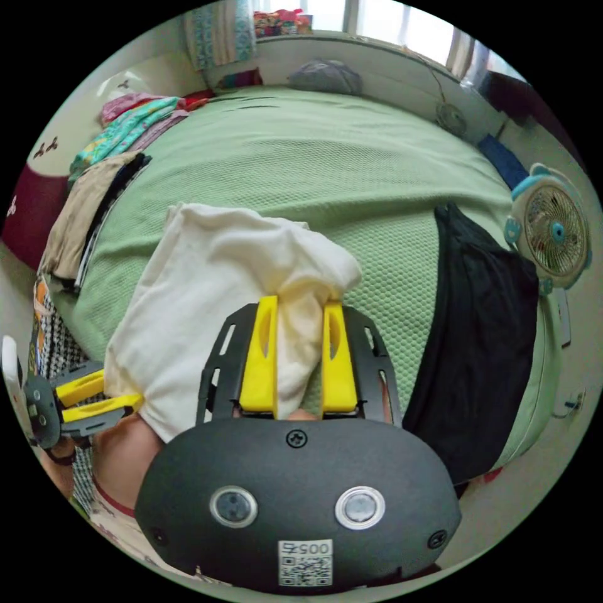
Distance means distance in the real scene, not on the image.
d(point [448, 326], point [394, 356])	7 centimeters
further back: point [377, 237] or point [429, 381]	point [377, 237]
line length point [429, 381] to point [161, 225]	38 centimeters
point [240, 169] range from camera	22 centimeters
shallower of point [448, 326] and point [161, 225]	point [448, 326]
